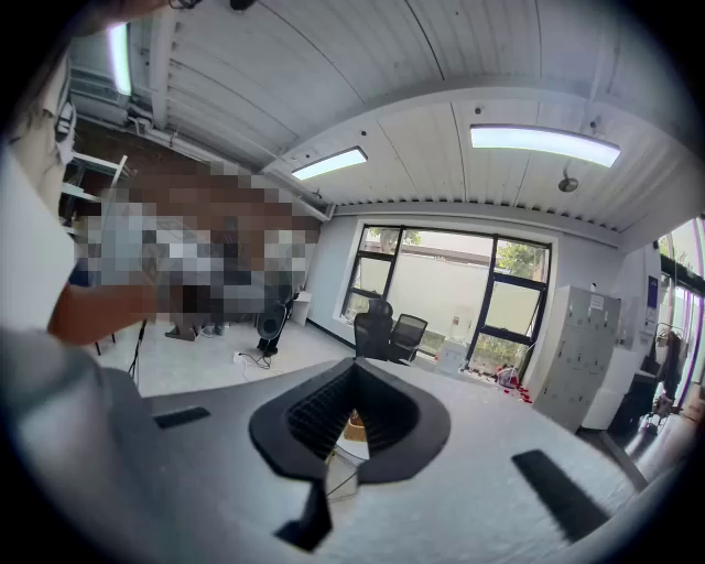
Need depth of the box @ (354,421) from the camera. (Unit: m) 0.645 meters
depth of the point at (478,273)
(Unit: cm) 239.0 centimeters
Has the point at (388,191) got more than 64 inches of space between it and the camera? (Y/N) Y
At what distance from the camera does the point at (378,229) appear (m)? 3.654 meters
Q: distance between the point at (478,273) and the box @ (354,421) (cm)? 278.2 centimeters
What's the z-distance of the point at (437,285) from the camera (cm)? 276.9 centimeters
